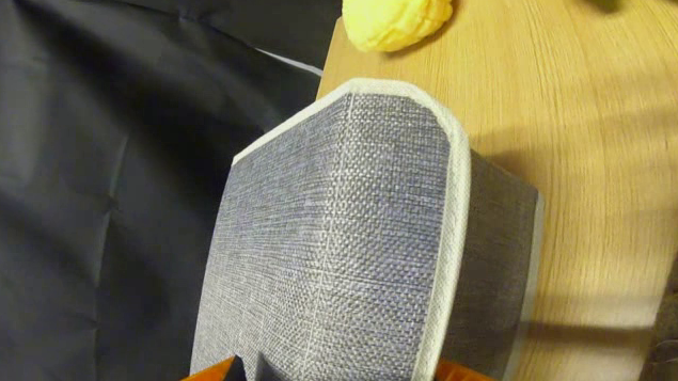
1. How far from the camera would you say the yellow ball toy seen at (395,1) is?
A: 19.8 centimetres
B: 34.7 centimetres
C: 60.8 centimetres
B
2. How far from the camera would you say the grey fabric lid seen at (342,266) is?
A: 21.7 centimetres
B: 6.7 centimetres
C: 12.1 centimetres
C
3. How far from the camera would you say the storage box seen at (502,266) is?
A: 30.7 centimetres
B: 7.4 centimetres
C: 19.1 centimetres
D: 11.9 centimetres
C
4. How far from the camera would you say the surface at (551,122) is?
A: 89.5 centimetres
B: 58.5 centimetres
C: 25.0 centimetres
D: 38.3 centimetres
C
5. How far from the camera would you say the surface at (590,121) is?
A: 21.8 centimetres
B: 12.4 centimetres
A
